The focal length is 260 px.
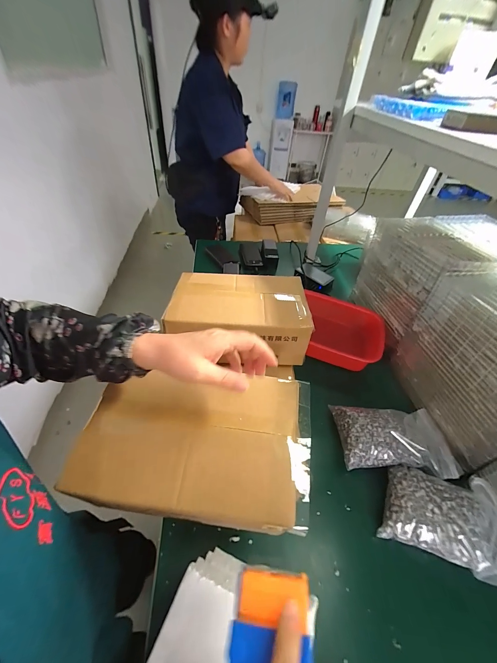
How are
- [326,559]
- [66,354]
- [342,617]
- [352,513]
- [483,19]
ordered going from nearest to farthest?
[66,354] < [342,617] < [326,559] < [352,513] < [483,19]

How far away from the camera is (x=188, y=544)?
1.355ft

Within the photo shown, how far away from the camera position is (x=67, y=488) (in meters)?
0.279

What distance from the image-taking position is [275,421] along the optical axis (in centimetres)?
32.5

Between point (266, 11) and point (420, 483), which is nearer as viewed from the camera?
point (420, 483)

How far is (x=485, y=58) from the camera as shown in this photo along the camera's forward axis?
2.270 feet

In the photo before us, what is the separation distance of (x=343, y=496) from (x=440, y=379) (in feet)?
1.017

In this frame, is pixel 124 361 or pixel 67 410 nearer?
pixel 124 361

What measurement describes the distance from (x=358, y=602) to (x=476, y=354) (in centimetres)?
43.6

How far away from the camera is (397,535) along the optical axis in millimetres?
423

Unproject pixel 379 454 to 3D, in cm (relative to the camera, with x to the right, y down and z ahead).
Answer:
(24.4, 22.9, 48.8)

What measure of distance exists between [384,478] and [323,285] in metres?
0.615

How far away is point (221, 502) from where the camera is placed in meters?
0.273

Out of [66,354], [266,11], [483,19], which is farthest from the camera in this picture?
[266,11]

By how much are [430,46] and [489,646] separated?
4.146 feet

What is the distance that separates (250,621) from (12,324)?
0.345 meters

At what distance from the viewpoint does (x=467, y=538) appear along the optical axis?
39.9cm

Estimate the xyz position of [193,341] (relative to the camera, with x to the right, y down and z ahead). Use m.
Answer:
(-0.056, 0.010, 0.265)

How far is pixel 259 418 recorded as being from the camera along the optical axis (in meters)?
0.326

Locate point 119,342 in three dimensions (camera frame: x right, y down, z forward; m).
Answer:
(-0.130, 0.011, 0.264)

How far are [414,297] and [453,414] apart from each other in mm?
268

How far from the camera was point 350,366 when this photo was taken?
68.2 centimetres

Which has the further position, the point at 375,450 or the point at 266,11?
the point at 266,11
